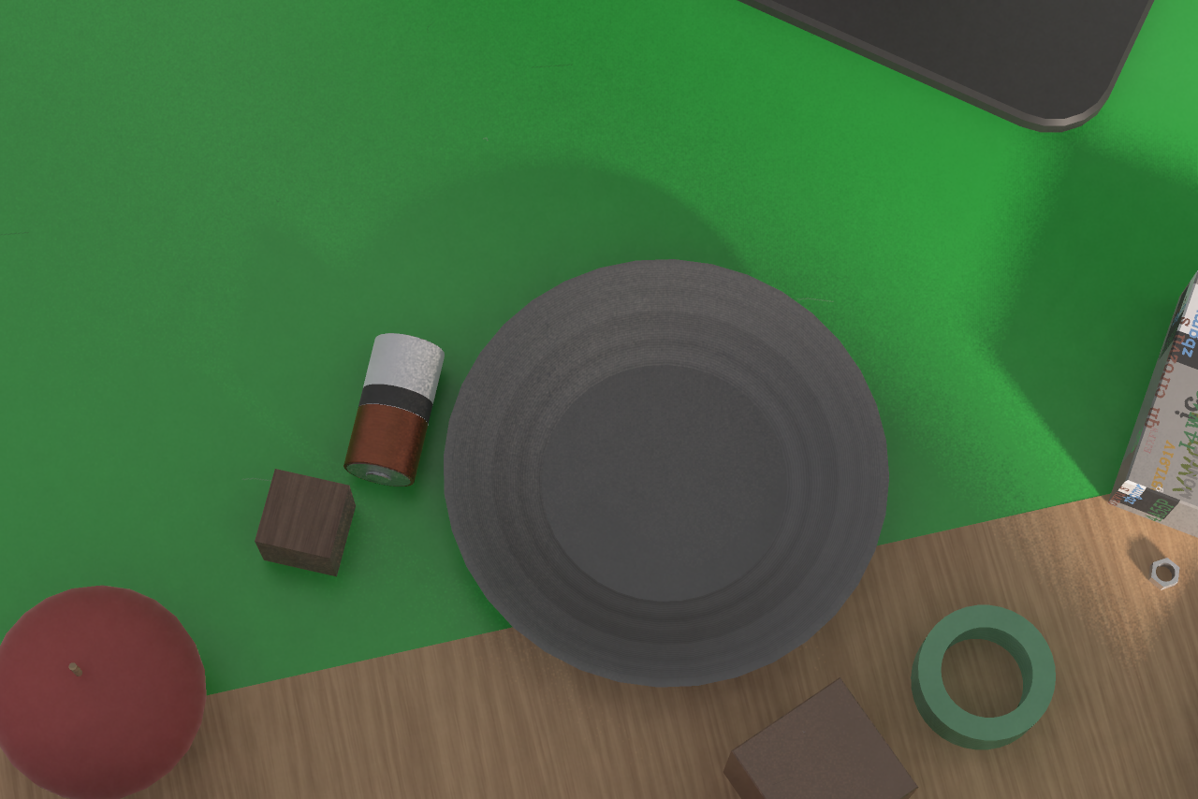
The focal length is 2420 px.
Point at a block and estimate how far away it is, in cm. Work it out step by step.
Pixel: (305, 522)
Edges: (295, 566), (315, 478)
Size in pixels = √((315 − 295)² + (566 − 478)²) = 90 px
Actual size ≈ 3.2 cm
Depth = focal length × actual size ÷ size in pixels = 2420 × 3.2 ÷ 90 = 86.0 cm
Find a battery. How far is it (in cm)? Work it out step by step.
Pixel: (394, 410)
Edges: (376, 483), (413, 336)
Size in pixels = √((413 − 376)² + (483 − 336)²) = 152 px
Actual size ≈ 5.4 cm
Depth = focal length × actual size ÷ size in pixels = 2420 × 5.4 ÷ 152 = 86.0 cm
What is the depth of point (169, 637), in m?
0.81
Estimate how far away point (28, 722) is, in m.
0.79
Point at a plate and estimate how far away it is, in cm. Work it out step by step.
Pixel: (665, 472)
Edges: (468, 374), (864, 572)
Size in pixels = √((864 − 468)² + (572 − 374)²) = 443 px
Actual size ≈ 15.8 cm
Depth = focal length × actual size ÷ size in pixels = 2420 × 15.8 ÷ 443 = 86.3 cm
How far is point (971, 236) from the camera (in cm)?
91.4
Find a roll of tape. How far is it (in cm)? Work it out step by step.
Pixel: (1006, 636)
Edges: (937, 734), (1028, 621)
Size in pixels = √((1028 − 937)² + (734 − 621)²) = 145 px
Actual size ≈ 5.1 cm
Depth = focal length × actual size ÷ size in pixels = 2420 × 5.1 ÷ 145 = 85.1 cm
